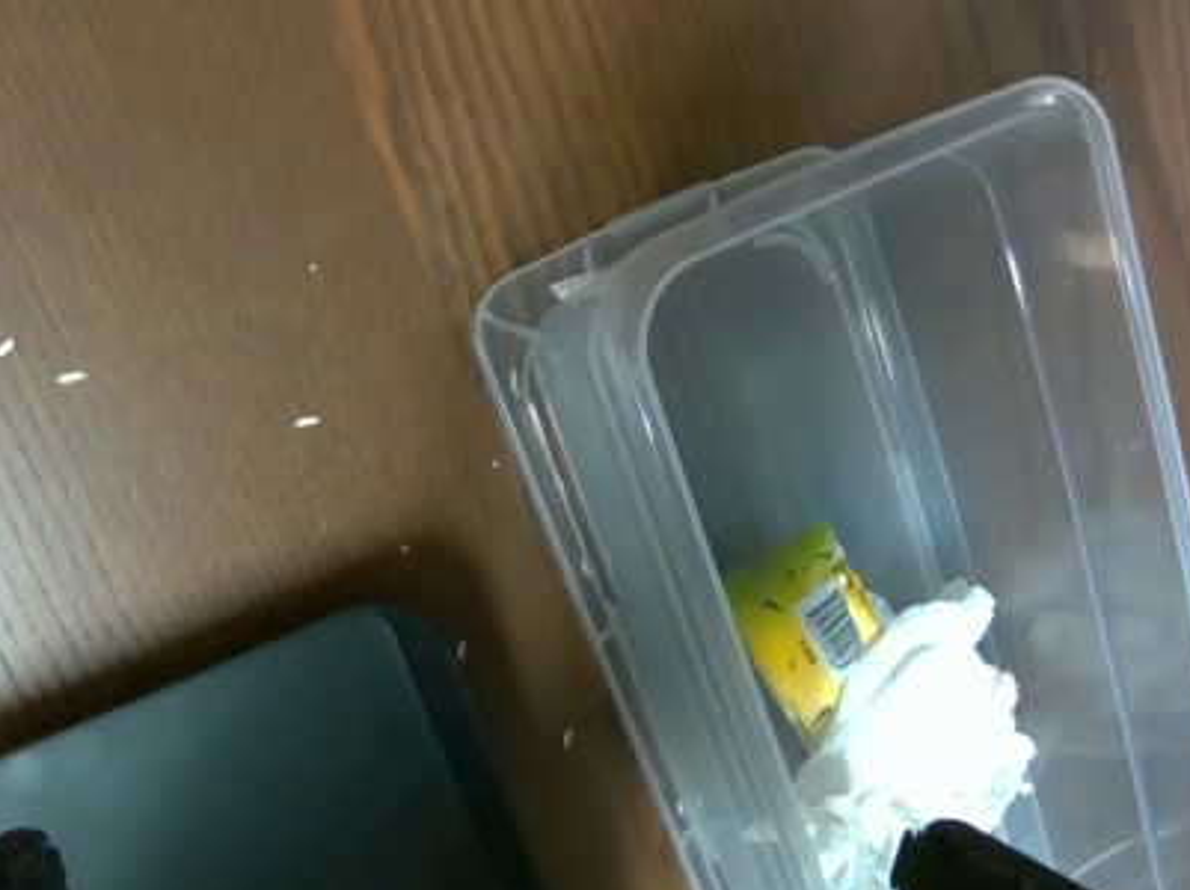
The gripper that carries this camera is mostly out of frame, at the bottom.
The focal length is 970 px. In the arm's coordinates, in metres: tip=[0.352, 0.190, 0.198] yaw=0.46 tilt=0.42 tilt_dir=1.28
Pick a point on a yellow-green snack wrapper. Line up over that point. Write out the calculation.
Yellow-green snack wrapper: at (802, 621)
Spot straight below the gripper: (272, 546)
Offset right in the picture ≈ 0.164 m
Offset up in the picture ≈ -0.025 m
Picture right, in the arm's axes = (cos(yaw), sin(yaw)) = (cos(0.46), sin(0.46)) = (0.896, 0.444)
Picture up, in the arm's axes = (-sin(yaw), cos(yaw)) = (-0.444, 0.896)
Move = offset right * picture right + offset up * picture up = 0.164 * (0.896, 0.444) + (-0.025) * (-0.444, 0.896) = (0.158, 0.050) m
Target = tip + move = (0.352, 0.190) + (0.158, 0.050) = (0.510, 0.240) m
Length of the move = sqrt(0.158^2 + 0.050^2) = 0.166 m
Already lined up (within 0.02 m)? 0.166 >= 0.02, so no
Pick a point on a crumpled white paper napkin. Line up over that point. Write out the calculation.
Crumpled white paper napkin: at (915, 746)
Spot straight below the gripper: (272, 546)
Offset right in the picture ≈ 0.199 m
Offset up in the picture ≈ -0.066 m
Picture right, in the arm's axes = (cos(yaw), sin(yaw)) = (cos(0.46), sin(0.46)) = (0.896, 0.444)
Picture up, in the arm's axes = (-sin(yaw), cos(yaw)) = (-0.444, 0.896)
Move = offset right * picture right + offset up * picture up = 0.199 * (0.896, 0.444) + (-0.066) * (-0.444, 0.896) = (0.208, 0.029) m
Target = tip + move = (0.352, 0.190) + (0.208, 0.029) = (0.560, 0.219) m
Length of the move = sqrt(0.208^2 + 0.029^2) = 0.210 m
Already lined up (within 0.02 m)? 0.210 >= 0.02, so no
